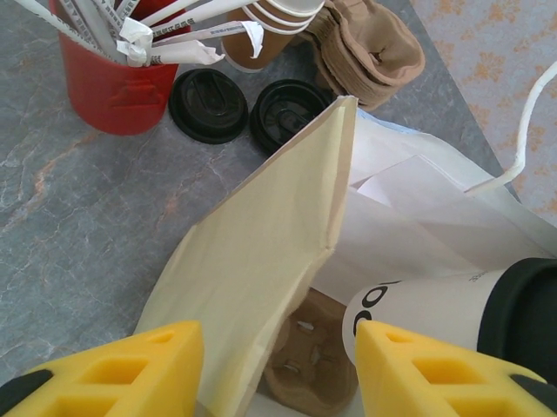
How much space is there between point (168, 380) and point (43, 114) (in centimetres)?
33.6

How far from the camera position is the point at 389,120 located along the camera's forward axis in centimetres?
51.5

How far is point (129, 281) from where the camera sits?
1.021ft

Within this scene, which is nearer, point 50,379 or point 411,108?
point 50,379

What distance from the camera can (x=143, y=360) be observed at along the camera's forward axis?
7.0cm

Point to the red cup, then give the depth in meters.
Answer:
(110,88), 0.258 meters

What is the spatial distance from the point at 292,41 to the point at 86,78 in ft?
0.921

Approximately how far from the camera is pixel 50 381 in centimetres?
6.0

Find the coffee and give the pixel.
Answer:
(435,304)

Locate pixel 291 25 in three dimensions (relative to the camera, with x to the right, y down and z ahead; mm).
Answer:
(17, -181, 335)

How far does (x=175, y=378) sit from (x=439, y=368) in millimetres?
55

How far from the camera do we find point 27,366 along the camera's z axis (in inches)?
10.48

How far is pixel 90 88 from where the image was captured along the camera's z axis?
0.269m

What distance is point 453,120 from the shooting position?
588 mm

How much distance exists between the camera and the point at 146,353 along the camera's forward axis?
2.80 inches

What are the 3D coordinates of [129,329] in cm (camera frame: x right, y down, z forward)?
(-12.9, 10.7, 30.2)

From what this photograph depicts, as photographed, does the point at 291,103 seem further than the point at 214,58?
Yes

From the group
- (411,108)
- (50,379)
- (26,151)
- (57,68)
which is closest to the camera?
(50,379)

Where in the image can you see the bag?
(260, 261)

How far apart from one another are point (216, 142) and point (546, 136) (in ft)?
1.905
